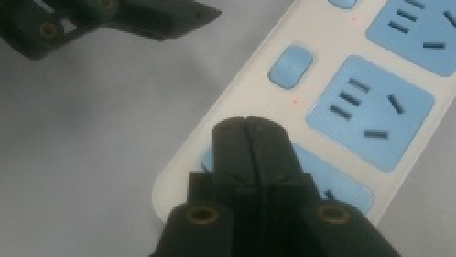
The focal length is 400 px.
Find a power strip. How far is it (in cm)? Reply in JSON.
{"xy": [354, 72], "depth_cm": 14.7}
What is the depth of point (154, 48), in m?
0.198
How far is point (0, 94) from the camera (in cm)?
20.0
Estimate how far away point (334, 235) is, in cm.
6.5
